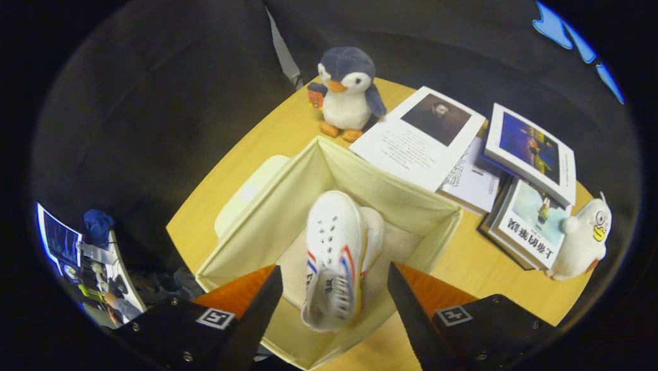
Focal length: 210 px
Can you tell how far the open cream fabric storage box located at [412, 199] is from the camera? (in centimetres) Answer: 22.6
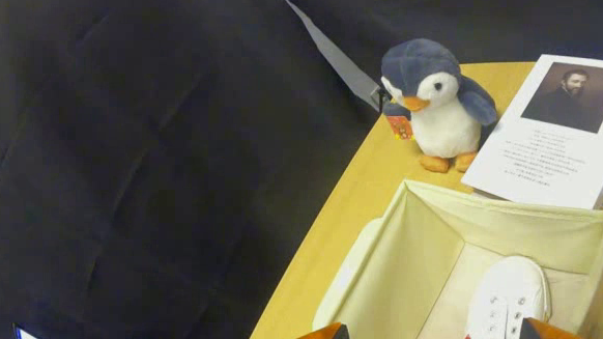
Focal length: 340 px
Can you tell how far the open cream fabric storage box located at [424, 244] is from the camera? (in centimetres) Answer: 34.5
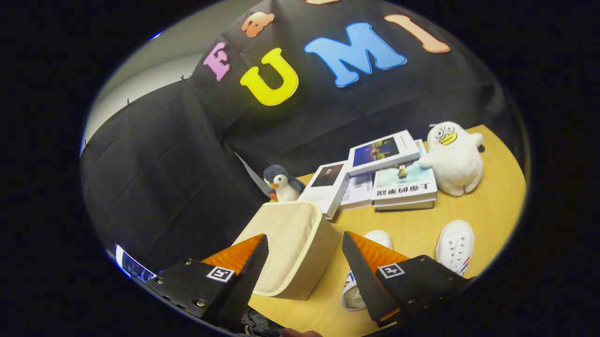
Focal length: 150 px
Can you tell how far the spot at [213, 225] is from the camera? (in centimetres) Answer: 93.4
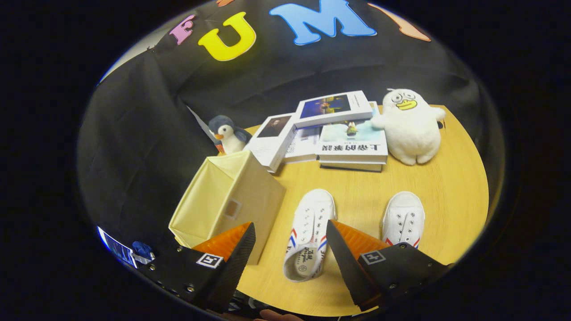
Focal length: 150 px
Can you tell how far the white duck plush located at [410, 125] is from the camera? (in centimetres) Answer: 22.2
